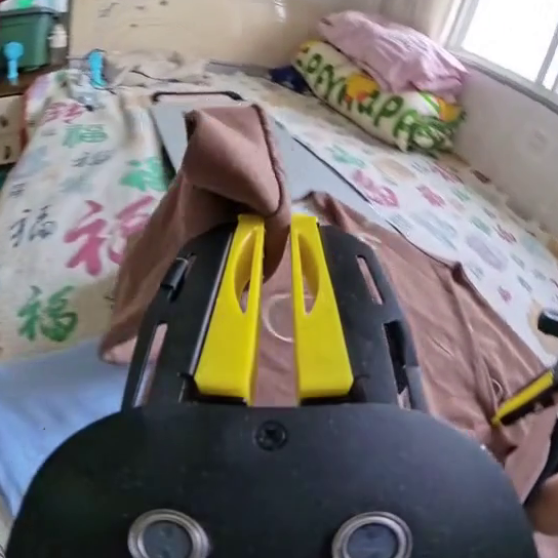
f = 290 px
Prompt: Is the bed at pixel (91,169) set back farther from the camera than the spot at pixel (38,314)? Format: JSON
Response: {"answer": true}

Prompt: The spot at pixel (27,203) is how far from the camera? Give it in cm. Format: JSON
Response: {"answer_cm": 57.1}

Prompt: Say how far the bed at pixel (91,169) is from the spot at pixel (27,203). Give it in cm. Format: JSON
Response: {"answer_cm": 22.8}

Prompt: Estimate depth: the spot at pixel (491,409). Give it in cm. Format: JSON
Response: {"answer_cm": 49.6}

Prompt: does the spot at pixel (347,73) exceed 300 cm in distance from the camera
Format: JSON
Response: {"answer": false}

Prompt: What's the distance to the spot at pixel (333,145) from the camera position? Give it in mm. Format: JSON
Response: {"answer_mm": 1237}

